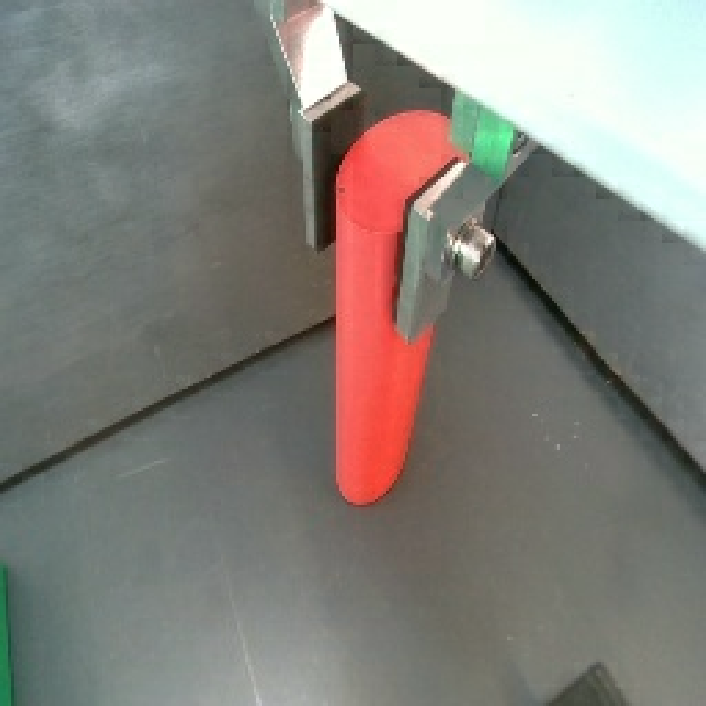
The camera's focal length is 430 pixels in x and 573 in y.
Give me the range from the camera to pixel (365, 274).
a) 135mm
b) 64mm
a

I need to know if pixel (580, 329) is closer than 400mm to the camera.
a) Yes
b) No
a

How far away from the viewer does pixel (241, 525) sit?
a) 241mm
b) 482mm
a

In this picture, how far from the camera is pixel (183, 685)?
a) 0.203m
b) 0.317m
a

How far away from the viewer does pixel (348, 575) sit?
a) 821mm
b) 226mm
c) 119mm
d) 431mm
b

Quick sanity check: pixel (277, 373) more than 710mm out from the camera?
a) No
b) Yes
a

